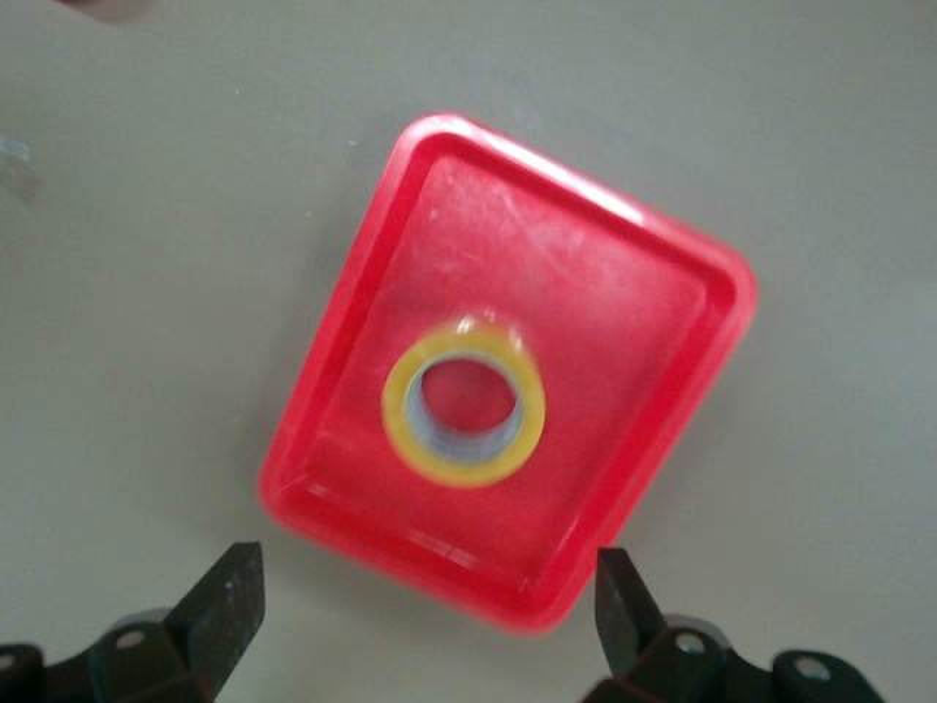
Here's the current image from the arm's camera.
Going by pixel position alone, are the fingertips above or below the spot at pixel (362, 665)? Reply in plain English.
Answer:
In the photo, the fingertips are above the spot at pixel (362, 665).
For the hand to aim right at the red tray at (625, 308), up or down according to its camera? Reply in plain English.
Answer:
Camera frame says up.
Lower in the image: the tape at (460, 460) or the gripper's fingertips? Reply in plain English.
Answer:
In the image, the gripper's fingertips appear lower than the tape at (460, 460).
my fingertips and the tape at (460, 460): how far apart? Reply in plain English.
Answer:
Estimated at 23.8 cm.
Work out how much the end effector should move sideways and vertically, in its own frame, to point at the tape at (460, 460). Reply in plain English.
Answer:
It's 0.5 cm to the right and 4.3 cm down.
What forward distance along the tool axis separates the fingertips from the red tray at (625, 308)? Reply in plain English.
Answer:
Roughly 25.4 cm.
